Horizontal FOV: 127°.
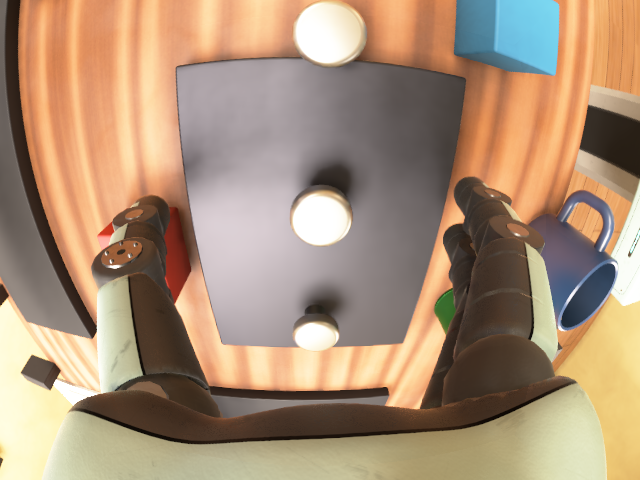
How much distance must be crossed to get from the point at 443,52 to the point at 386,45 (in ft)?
0.13

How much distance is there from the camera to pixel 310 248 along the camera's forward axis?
0.20 m

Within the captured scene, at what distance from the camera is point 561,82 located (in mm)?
151

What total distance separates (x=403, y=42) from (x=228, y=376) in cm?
37.2

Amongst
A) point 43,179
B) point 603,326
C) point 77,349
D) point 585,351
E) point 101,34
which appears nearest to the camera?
point 101,34

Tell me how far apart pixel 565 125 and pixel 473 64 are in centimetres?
11.0

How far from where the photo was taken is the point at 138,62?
141 millimetres

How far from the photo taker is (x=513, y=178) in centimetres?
19.6

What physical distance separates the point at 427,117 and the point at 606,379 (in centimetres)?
333.4

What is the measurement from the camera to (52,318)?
0.24 metres

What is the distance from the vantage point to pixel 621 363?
140.5 centimetres

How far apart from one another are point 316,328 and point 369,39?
0.20 meters

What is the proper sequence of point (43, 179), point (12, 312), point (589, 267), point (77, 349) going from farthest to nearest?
point (12, 312), point (77, 349), point (43, 179), point (589, 267)

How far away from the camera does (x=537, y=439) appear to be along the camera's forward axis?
24 millimetres

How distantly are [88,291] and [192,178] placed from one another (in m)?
0.20

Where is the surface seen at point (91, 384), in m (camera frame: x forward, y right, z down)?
(0.349, -0.403, 0.255)

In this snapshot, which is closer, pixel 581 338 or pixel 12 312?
pixel 12 312

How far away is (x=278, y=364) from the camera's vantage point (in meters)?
0.30

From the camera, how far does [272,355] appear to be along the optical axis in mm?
289

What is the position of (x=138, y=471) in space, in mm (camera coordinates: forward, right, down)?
(23, -23, 29)

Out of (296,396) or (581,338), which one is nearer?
(296,396)

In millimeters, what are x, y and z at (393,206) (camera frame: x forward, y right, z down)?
(190, 50, -23)

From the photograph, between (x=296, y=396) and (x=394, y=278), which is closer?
(x=394, y=278)
